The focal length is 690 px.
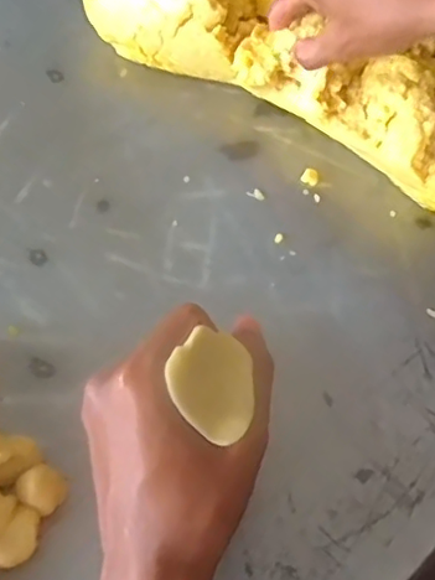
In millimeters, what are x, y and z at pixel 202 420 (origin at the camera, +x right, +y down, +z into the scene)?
(-7, 53, 289)

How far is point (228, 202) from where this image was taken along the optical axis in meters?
0.445

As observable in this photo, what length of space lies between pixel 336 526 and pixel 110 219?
21.6 cm

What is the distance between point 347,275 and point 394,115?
10.4 cm

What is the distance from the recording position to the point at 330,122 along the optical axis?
0.450 m

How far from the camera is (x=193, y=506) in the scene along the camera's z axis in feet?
0.933

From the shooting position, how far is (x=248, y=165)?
1.515 ft

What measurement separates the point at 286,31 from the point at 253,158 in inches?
3.34

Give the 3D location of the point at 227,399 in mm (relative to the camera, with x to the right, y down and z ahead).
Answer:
(4, 45, 295)

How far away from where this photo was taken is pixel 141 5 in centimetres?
46.2

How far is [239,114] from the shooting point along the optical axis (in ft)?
1.594

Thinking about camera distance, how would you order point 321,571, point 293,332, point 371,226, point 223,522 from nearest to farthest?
point 223,522
point 321,571
point 293,332
point 371,226

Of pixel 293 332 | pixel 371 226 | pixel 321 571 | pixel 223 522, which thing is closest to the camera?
pixel 223 522

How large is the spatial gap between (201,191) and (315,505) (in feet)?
0.660

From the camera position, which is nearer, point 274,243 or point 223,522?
point 223,522

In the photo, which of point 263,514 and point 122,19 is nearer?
point 263,514

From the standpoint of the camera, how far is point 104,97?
485mm

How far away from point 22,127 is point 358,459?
0.299 metres

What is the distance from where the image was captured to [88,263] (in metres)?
0.417

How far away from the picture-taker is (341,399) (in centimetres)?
38.3

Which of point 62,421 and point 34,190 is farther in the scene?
point 34,190

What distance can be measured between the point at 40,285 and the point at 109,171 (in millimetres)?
95

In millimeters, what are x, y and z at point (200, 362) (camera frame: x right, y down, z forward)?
(-8, 29, 292)
